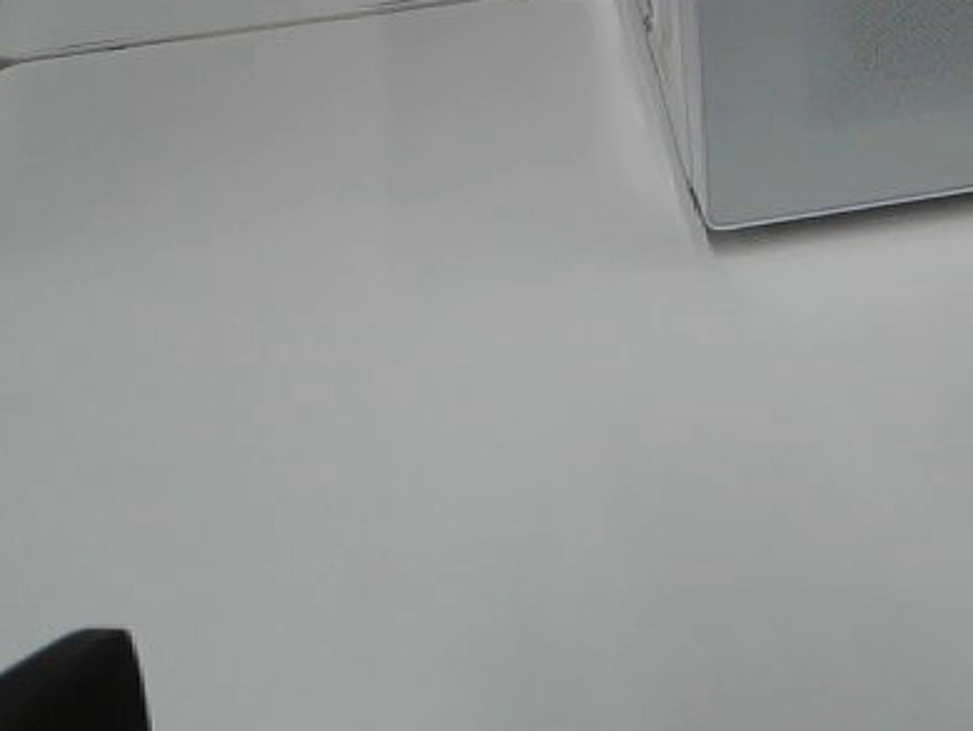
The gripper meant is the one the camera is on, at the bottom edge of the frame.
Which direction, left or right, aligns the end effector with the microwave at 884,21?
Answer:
Easy: right.
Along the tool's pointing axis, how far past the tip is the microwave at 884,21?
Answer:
About 0.359 meters, forward only.
